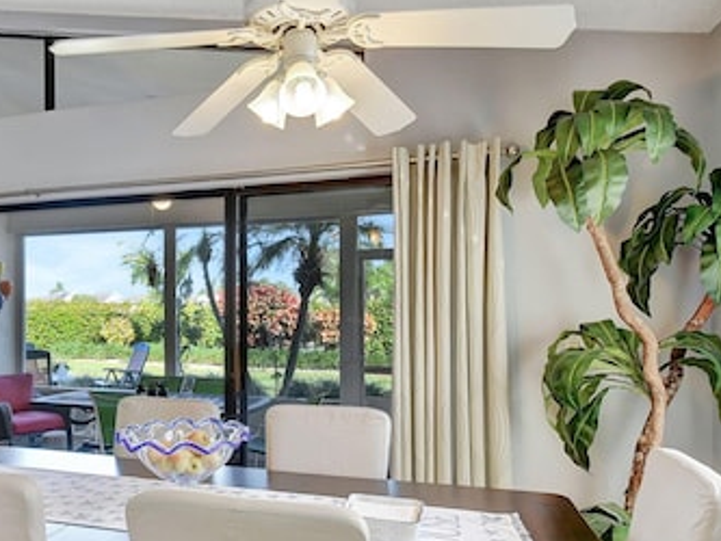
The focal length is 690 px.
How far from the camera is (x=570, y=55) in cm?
320

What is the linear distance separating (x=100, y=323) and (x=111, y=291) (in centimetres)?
28

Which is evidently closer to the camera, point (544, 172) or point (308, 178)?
point (544, 172)

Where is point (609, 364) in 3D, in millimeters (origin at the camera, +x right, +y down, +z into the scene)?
(899, 357, 2782)

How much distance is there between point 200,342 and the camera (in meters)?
3.84

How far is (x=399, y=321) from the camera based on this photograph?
125 inches

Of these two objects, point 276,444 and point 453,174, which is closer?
point 276,444

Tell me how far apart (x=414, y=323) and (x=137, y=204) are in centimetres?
170

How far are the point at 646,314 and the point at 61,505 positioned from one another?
2359mm

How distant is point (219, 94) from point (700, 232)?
172 centimetres

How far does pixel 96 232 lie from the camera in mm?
4445

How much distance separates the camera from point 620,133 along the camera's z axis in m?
2.43

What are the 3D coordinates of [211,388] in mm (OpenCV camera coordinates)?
(-852, 669, 3772)

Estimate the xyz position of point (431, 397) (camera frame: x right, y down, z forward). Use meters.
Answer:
(0.29, 0.56, 3.09)

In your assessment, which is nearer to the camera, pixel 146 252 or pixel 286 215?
pixel 286 215

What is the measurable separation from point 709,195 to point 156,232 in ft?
9.17

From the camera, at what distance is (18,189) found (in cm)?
365

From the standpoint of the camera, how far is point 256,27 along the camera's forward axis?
5.78 feet

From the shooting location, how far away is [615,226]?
10.3ft

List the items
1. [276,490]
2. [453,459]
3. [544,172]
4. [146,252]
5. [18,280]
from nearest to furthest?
[276,490] → [544,172] → [453,459] → [146,252] → [18,280]

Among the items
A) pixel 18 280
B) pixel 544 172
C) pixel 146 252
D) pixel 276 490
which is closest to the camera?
pixel 276 490

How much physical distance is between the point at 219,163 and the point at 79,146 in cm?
87

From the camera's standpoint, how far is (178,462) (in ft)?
6.30
